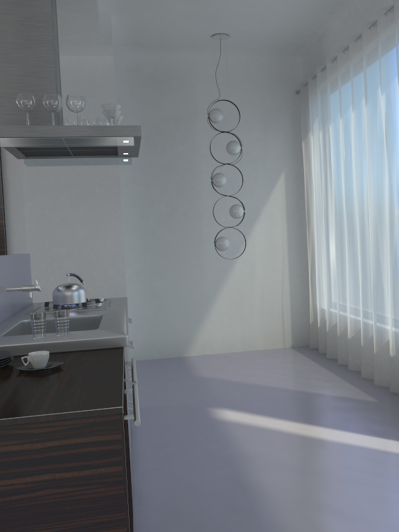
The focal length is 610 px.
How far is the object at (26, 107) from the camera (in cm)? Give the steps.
Edge pixels: (16, 97), (29, 124)
Real span ≈ 19.3 cm
Span in the image = √((29 − 16)² + (124 − 97)²) = 30 px
Distance from the camera = focal length × real span / span in the image = 610 × 19.3 / 30 = 392.4 cm
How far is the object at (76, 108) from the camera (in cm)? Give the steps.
Edge pixels: (77, 95), (75, 125)
Real span ≈ 19.7 cm
Span in the image = √((77 − 75)² + (125 − 95)²) = 30 px
Distance from the camera = focal length × real span / span in the image = 610 × 19.7 / 30 = 400.6 cm
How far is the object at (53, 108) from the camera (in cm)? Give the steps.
Edge pixels: (53, 94), (53, 125)
Real span ≈ 20.4 cm
Span in the image = 125 − 94 = 31 px
Distance from the camera = focal length × real span / span in the image = 610 × 20.4 / 31 = 401.4 cm
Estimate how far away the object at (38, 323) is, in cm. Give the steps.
Edge pixels: (37, 311), (39, 338)
Real span ≈ 12.5 cm
Span in the image = √((39 − 37)² + (338 − 311)²) = 27 px
Distance from the camera = focal length × real span / span in the image = 610 × 12.5 / 27 = 282.4 cm
